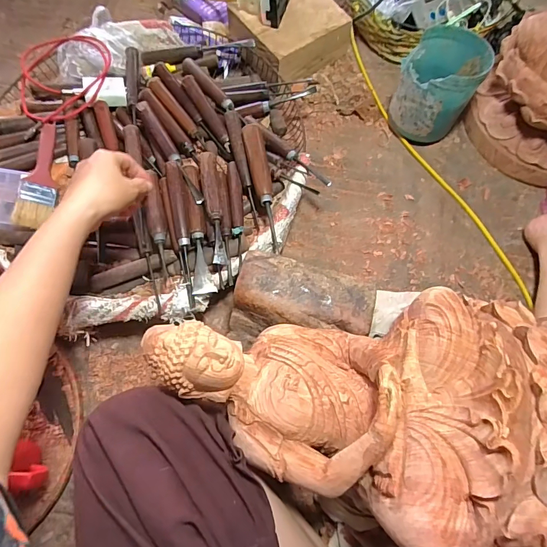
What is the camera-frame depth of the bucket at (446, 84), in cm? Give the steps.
Edges: (470, 30), (399, 136)
Physical size across the view ≈ 19.7 cm
Size in pixels = √((470 − 399)² + (136 − 30)²) = 128 px
Focal length ≈ 380 px
Depth = focal length × physical size / size in pixels = 380 × 19.7 / 128 = 58.5 cm
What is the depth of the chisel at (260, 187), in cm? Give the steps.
Edges: (250, 123), (275, 253)
Physical size across the view ≈ 18.2 cm
Size in pixels = √((275 − 250)² + (253 − 123)²) = 132 px
Depth = focal length × physical size / size in pixels = 380 × 18.2 / 132 = 52.4 cm
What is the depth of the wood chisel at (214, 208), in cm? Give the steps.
Edges: (206, 151), (219, 267)
Physical size across the view ≈ 15.7 cm
Size in pixels = √((219 − 206)² + (267 − 151)²) = 117 px
Depth = focal length × physical size / size in pixels = 380 × 15.7 / 117 = 51.0 cm
